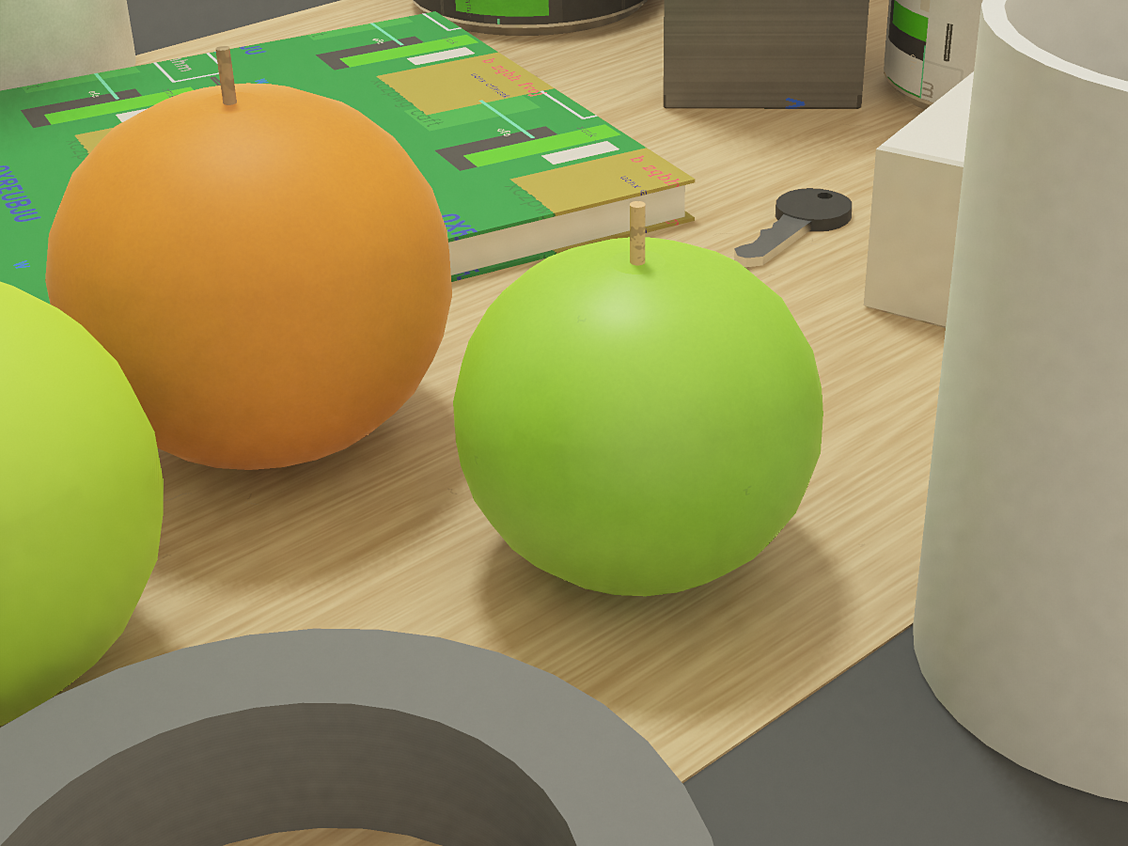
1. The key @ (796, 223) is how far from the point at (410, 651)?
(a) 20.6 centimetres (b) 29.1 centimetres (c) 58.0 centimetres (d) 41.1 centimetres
(a)
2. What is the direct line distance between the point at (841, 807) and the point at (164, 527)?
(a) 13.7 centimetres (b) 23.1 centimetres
(a)
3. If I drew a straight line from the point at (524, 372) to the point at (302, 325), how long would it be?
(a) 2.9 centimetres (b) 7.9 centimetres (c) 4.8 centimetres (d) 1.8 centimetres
(c)
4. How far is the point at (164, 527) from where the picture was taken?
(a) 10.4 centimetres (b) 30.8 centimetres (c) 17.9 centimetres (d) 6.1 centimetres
(b)
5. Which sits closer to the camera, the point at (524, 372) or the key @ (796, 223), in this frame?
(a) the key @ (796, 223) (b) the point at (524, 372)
(b)
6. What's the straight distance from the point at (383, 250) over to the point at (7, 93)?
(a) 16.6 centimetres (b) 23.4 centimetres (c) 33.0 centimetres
(b)
